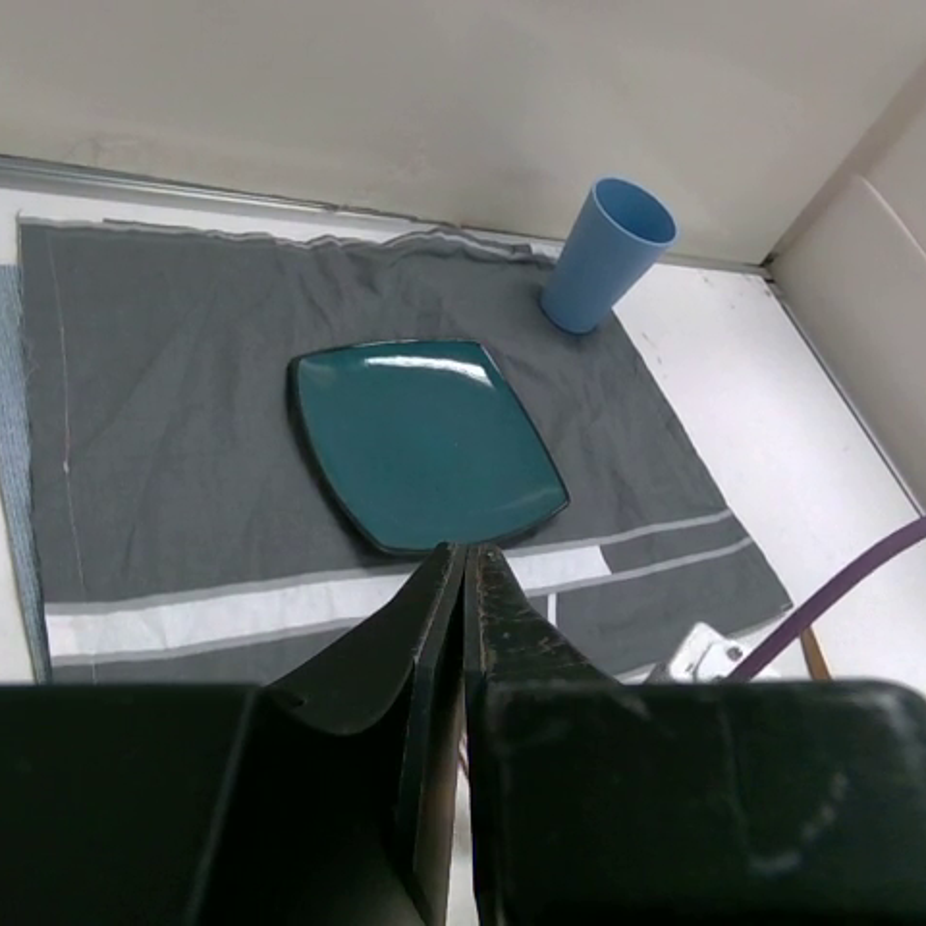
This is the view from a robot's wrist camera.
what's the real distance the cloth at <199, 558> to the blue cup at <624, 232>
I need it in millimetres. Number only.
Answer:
420
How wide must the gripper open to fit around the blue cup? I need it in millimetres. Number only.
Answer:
72
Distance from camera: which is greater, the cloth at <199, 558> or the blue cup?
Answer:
blue cup
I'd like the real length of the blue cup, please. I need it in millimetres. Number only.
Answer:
140
